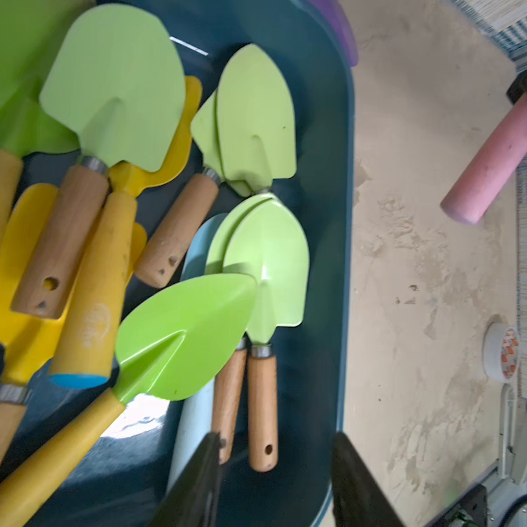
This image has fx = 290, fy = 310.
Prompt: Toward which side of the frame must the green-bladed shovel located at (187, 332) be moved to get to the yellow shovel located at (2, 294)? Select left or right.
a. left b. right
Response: a.

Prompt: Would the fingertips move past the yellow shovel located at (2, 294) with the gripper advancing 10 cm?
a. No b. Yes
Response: b.

